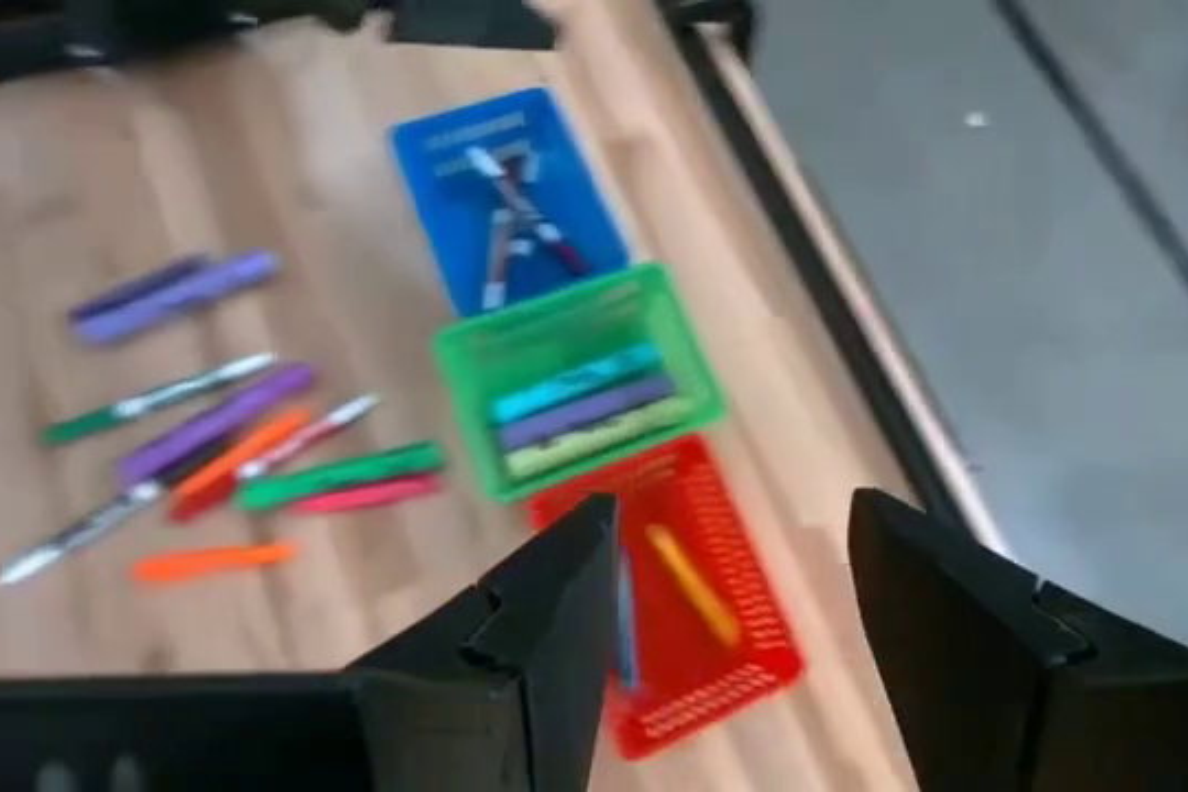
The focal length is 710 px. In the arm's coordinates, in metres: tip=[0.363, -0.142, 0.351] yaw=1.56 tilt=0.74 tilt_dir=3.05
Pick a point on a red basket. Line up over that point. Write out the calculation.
Red basket: at (685, 595)
Where the gripper would land: (650, 635)
Error right in the picture ≈ 0.022 m
Error up in the picture ≈ 0.025 m
Picture right, in the arm's axes = (cos(yaw), sin(yaw)) = (cos(1.56), sin(1.56)) = (0.011, 1.000)
Picture up, in the arm's axes = (-sin(yaw), cos(yaw)) = (-1.000, 0.011)
Move = error right × picture right + error up × picture up = 0.022 × (0.011, 1.000) + 0.025 × (-1.000, 0.011) = (-0.025, 0.022) m
Goal = tip + move = (0.363, -0.142) + (-0.025, 0.022) = (0.338, -0.120) m
Distance to move = √((-0.025)² + 0.022²) = 0.033 m
Already lined up (within 0.02 m)? 0.033 ≥ 0.02, so no
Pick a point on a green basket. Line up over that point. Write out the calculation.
Green basket: at (579, 383)
Where the gripper would land: (650, 635)
Error right in the picture ≈ -0.050 m
Error up in the picture ≈ 0.156 m
Picture right, in the arm's axes = (cos(yaw), sin(yaw)) = (cos(1.56), sin(1.56)) = (0.011, 1.000)
Picture up, in the arm's axes = (-sin(yaw), cos(yaw)) = (-1.000, 0.011)
Move = error right × picture right + error up × picture up = -0.050 × (0.011, 1.000) + 0.156 × (-1.000, 0.011) = (-0.157, -0.048) m
Goal = tip + move = (0.363, -0.142) + (-0.157, -0.048) = (0.206, -0.190) m
Distance to move = √((-0.157)² + (-0.048)²) = 0.164 m
Already lined up (within 0.02 m)? 0.164 ≥ 0.02, so no
